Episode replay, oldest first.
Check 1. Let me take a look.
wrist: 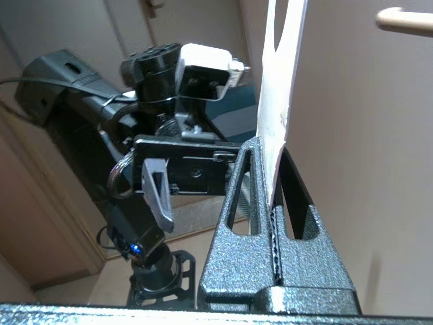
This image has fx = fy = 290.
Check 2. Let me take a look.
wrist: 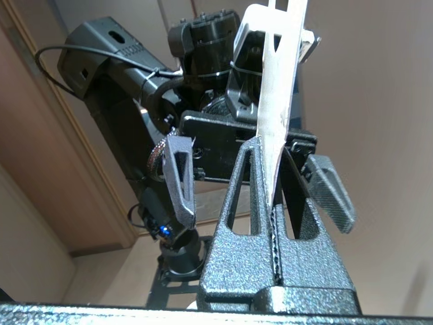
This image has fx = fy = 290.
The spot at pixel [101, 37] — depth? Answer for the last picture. About 15 in from the camera.
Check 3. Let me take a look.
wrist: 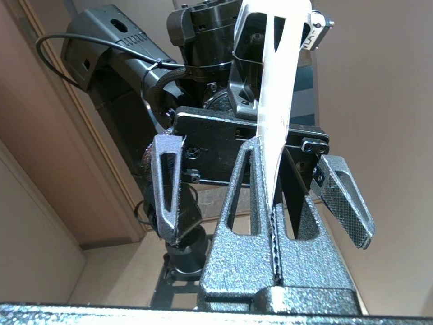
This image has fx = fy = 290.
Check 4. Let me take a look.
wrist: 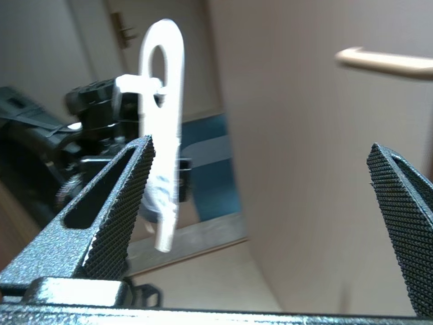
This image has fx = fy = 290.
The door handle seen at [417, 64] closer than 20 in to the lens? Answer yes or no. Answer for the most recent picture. yes
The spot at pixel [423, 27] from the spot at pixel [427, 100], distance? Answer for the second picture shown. Just about 4 in.
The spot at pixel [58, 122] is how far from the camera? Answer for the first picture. Approximately 17 in.
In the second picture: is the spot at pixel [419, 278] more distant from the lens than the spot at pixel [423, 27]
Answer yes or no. yes
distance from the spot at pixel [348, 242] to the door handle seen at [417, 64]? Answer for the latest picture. I get 15 in.
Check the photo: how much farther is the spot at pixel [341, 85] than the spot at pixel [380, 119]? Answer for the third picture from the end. Estimated 6 in.
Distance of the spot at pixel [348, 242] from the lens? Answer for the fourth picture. Its depth is about 21 in.
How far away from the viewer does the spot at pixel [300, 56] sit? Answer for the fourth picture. 20 in or so.
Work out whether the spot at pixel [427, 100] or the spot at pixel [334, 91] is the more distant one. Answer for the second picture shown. The farther one is the spot at pixel [334, 91].
